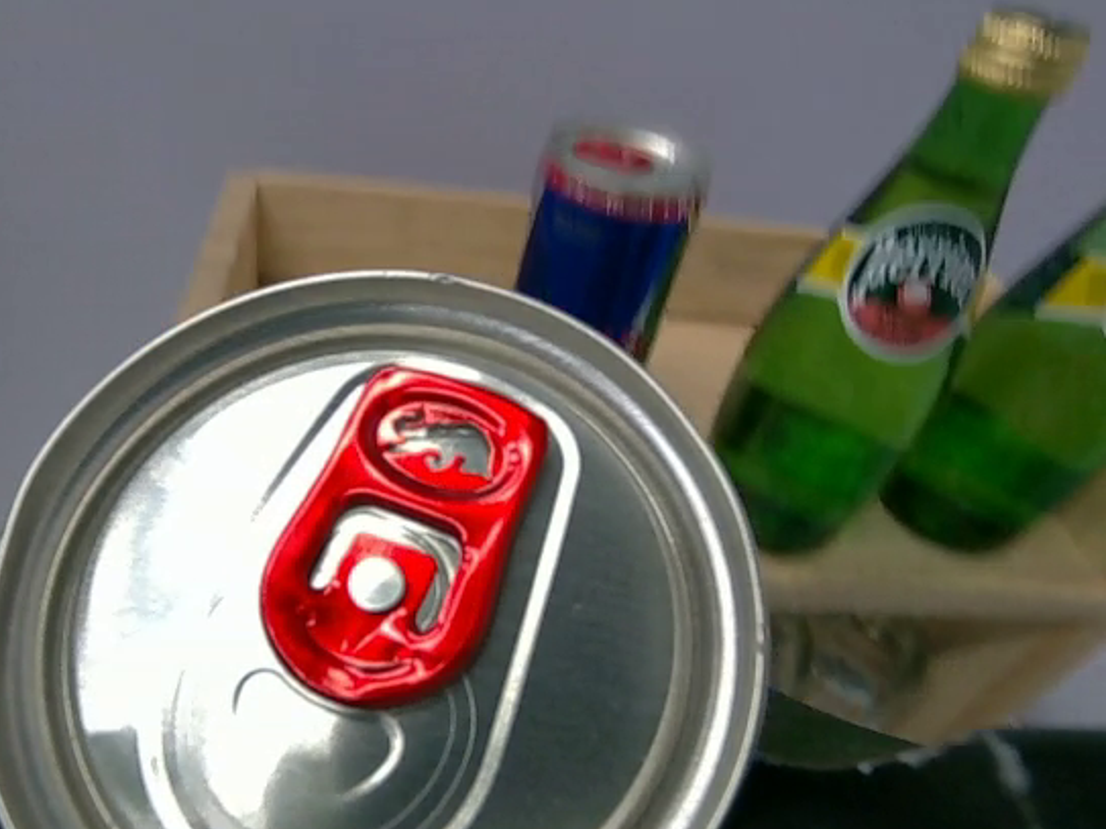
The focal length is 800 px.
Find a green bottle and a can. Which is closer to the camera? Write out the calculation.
Green bottle: pixel (832, 392), depth ≈ 26.1 cm
Can: pixel (620, 192), depth ≈ 23.2 cm
Comparison: 23.2 < 26.1
Answer: can
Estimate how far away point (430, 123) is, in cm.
56.9
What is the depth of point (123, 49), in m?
0.522
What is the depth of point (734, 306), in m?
0.441
